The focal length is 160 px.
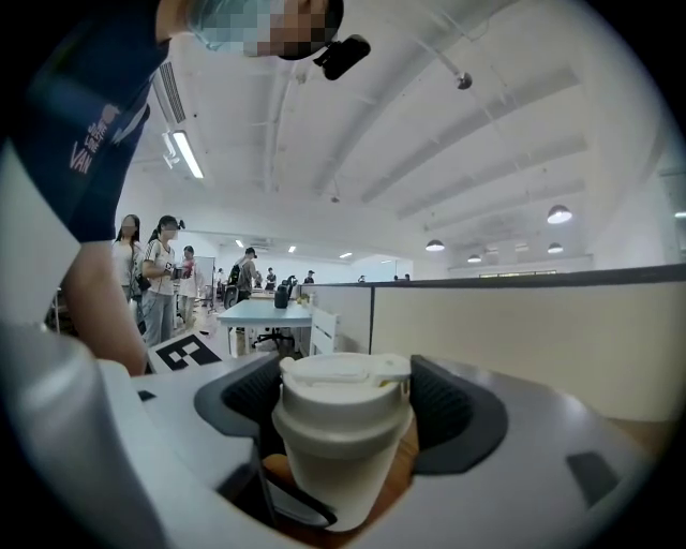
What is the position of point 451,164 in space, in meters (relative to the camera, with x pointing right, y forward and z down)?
(2.280, 2.709, -2.416)

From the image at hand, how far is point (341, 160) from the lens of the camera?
2831mm

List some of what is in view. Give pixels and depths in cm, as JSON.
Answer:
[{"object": "lid", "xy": [343, 381], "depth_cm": 9.4}]

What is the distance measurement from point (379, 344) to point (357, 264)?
4.858m

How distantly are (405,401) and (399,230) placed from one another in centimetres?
546.7

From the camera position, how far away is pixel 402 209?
479.0 centimetres

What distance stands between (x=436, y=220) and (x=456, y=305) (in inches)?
213.04

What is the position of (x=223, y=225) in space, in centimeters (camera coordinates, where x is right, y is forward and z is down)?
(-299.1, 329.5, -123.7)

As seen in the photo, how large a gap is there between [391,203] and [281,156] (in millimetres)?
3227

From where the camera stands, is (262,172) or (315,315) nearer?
(315,315)

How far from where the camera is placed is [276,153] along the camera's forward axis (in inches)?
96.04

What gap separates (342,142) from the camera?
2.512 meters

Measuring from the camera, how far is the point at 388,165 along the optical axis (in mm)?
3120

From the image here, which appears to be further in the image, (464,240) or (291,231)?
(464,240)

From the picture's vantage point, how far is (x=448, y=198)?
3597mm

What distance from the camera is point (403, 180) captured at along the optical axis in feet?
11.450

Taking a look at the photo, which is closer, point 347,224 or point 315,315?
point 315,315

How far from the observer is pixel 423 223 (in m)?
5.104
